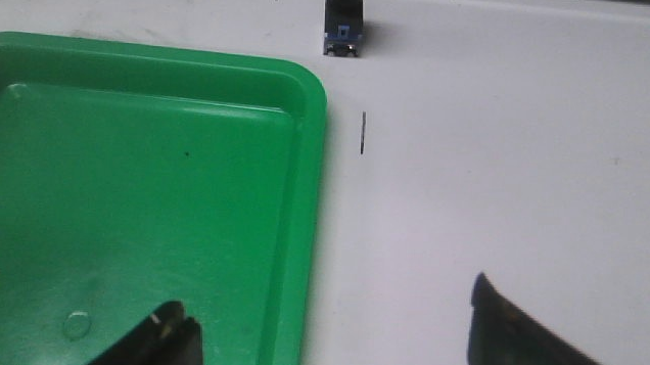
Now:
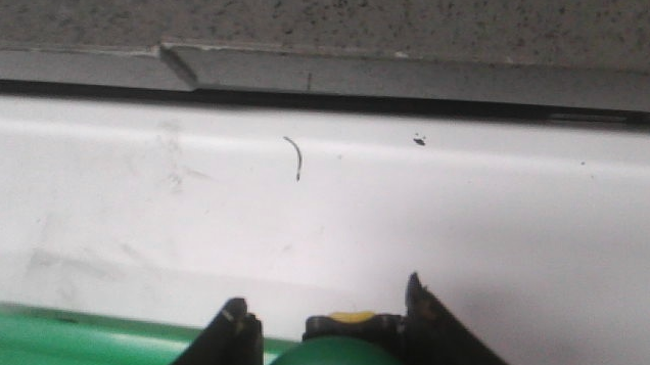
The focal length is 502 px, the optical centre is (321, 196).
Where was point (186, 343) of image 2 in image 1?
[201, 52]
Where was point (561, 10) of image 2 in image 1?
out of view
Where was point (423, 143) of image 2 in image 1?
out of view
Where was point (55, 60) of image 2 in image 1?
out of view
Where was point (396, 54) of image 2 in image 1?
out of view
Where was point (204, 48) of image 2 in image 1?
out of view
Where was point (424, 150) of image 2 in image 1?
out of view
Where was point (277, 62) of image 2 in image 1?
out of view
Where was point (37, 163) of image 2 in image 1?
out of view
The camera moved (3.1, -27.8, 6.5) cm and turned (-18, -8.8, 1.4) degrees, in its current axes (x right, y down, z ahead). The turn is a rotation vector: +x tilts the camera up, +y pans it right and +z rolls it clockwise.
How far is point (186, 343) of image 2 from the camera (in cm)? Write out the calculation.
Match in image 1: (201, 52)
Lens distortion: small
Without the rotation = (201, 52) rotated by (18, 8.8, -1.4) degrees = (263, -133)
Shift in y = -133 - 343 = -476 px
Pixels from centre = -133 - 196 = -329 px
Depth = (focal length × move down - pixels from centre × move ahead) / shift = (502 × (-27.8) - (-329) × 6.5) / (-476) = (-13955.6 - (-2138.5)) / (-476) = -11817.1 / (-476) = 24.8 cm
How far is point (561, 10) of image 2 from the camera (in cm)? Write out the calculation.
Match in image 1: out of view, so can't triangulate
Depth ≈ 18.8 cm
